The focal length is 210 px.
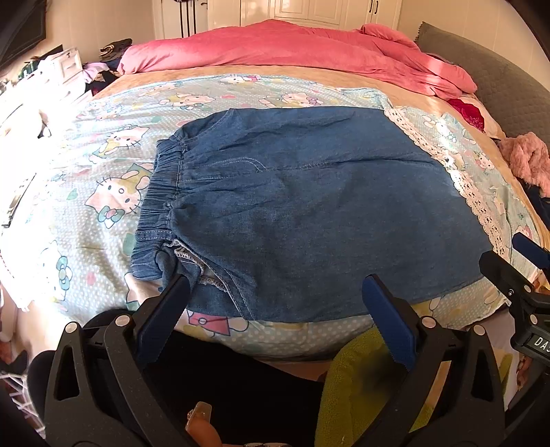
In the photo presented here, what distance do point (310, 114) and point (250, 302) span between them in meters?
0.326

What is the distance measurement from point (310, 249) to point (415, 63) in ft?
4.076

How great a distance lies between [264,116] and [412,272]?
30.7cm

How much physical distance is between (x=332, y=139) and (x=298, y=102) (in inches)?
6.53

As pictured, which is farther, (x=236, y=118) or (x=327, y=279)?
(x=236, y=118)

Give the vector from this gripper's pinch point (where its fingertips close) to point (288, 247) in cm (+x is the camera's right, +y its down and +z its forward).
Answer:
(1.3, -1.0, 5.5)

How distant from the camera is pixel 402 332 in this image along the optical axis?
6.2 cm

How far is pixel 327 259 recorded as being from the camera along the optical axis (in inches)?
7.23

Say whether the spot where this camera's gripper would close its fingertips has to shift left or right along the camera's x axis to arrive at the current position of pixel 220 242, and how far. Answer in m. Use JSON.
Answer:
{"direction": "left", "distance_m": 0.045}

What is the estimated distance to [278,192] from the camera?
22.0cm

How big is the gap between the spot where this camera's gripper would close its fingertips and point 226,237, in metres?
0.066

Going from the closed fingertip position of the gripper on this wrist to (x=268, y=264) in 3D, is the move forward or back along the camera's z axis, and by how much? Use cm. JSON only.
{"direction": "forward", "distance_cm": 4.1}

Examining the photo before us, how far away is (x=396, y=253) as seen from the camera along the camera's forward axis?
0.629 ft

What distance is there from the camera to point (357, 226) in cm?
20.7

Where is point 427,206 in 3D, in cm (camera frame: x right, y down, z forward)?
(20.3, -1.8, 23.0)

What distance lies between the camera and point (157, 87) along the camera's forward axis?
44.9 cm

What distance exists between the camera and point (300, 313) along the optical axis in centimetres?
15.6

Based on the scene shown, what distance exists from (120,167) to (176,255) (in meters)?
0.202

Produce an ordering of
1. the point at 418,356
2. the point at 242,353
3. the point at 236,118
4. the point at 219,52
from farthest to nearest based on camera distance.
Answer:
the point at 219,52, the point at 236,118, the point at 242,353, the point at 418,356

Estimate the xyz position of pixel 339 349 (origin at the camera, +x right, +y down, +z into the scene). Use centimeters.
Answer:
(6.1, 12.3, 16.8)

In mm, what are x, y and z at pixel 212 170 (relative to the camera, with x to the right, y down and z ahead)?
(-70, -57, 231)

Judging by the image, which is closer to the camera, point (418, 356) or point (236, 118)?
point (418, 356)

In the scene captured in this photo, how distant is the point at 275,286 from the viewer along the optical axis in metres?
0.161

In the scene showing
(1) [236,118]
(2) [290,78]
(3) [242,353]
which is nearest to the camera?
(3) [242,353]

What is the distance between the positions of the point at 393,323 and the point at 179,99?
517 mm

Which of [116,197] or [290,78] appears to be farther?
[290,78]

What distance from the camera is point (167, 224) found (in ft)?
0.568
